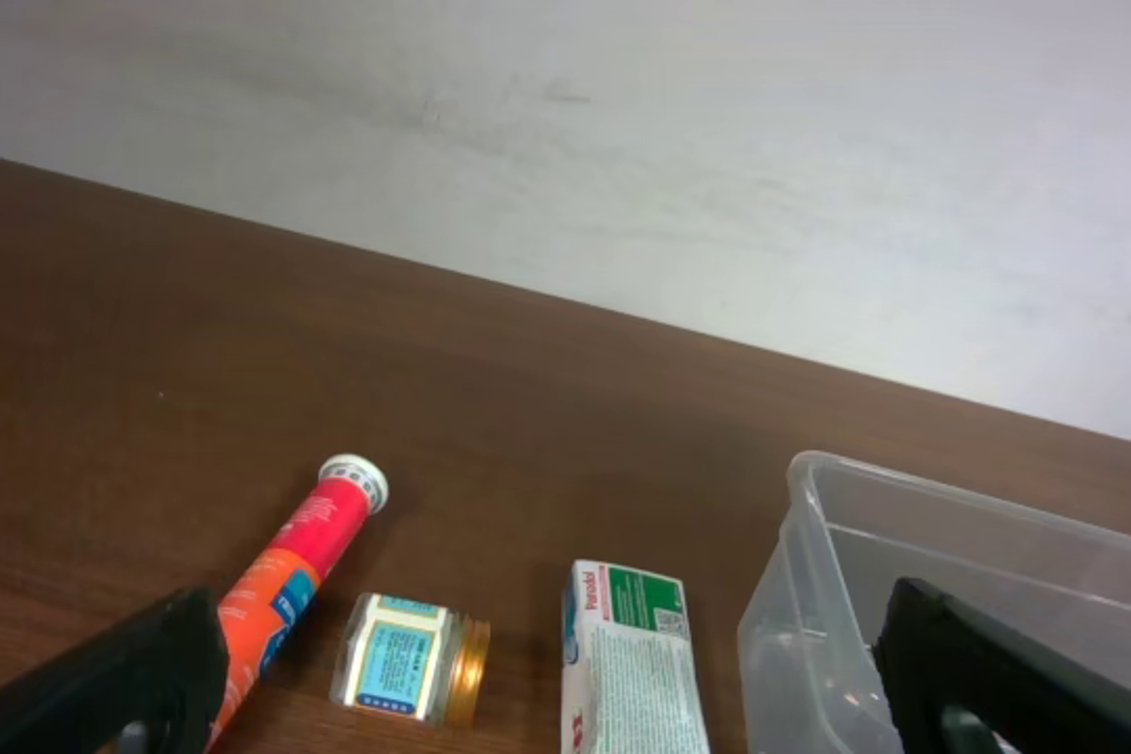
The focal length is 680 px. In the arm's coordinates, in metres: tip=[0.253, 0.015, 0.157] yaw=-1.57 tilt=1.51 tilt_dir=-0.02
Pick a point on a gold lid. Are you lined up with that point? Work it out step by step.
Gold lid: pixel (466, 673)
Spot straight below the gripper: below the image
Offset right in the image ≈ 0.000 m
Offset up in the image ≈ 0.089 m
Image right, in the arm's axes = (cos(yaw), sin(yaw)) = (cos(-1.57), sin(-1.57)) = (0.001, -1.000)
Image up, in the arm's axes = (-sin(yaw), cos(yaw)) = (1.000, 0.001)
Move = offset right × image right + offset up × image up = 0.000 × (0.001, -1.000) + 0.089 × (1.000, 0.001) = (0.089, 0.000) m
New position = tip + move = (0.253, 0.015) + (0.089, 0.000) = (0.342, 0.015) m
Length of the move = √(0.089² + 0.000²) = 0.089 m
Lined up (within 0.02 m)? 0.089 ≥ 0.02, so no
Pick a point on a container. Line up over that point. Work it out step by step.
Container: pixel (415, 646)
Spot straight below the gripper: below the image
Offset right in the image ≈ -0.019 m
Offset up in the image ≈ 0.094 m
Image right, in the arm's axes = (cos(yaw), sin(yaw)) = (cos(-1.57), sin(-1.57)) = (0.001, -1.000)
Image up, in the arm's axes = (-sin(yaw), cos(yaw)) = (1.000, 0.001)
Move = offset right × image right + offset up × image up = -0.019 × (0.001, -1.000) + 0.094 × (1.000, 0.001) = (0.094, 0.019) m
New position = tip + move = (0.253, 0.015) + (0.094, 0.019) = (0.347, 0.034) m
Length of the move = √(0.094² + 0.019²) = 0.096 m
Lined up already (within 0.02 m)? 0.096 ≥ 0.02, so no
